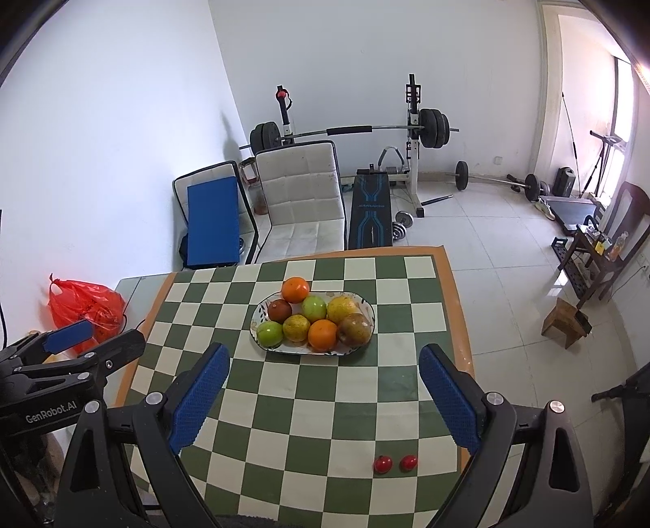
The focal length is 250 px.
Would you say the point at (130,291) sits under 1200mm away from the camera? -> Yes
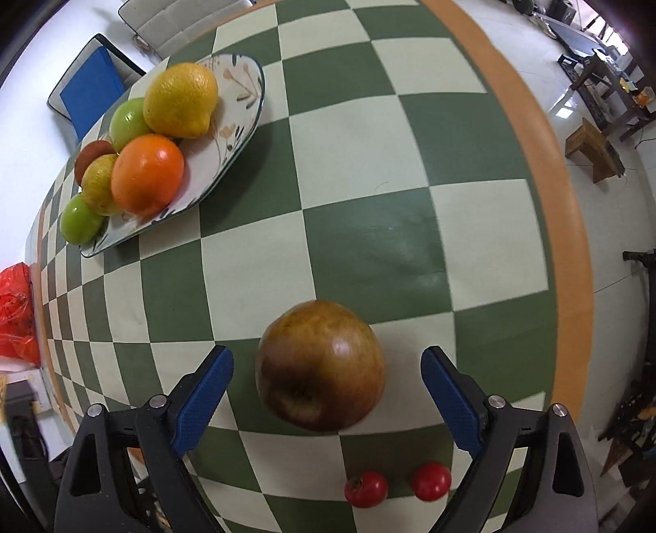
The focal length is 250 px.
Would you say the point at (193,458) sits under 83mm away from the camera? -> No
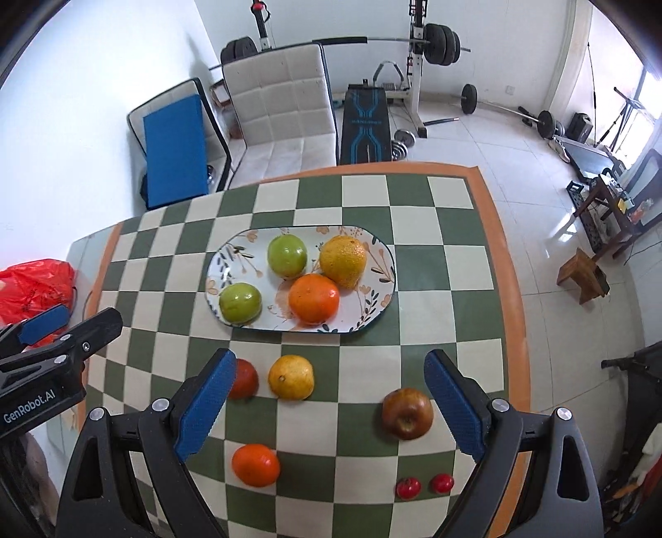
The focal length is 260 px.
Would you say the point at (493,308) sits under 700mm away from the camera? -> Yes
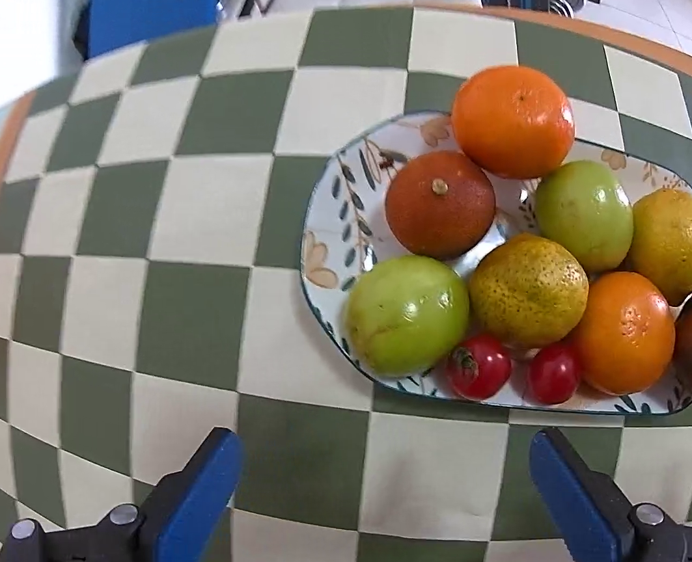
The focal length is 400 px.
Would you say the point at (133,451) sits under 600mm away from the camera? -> Yes
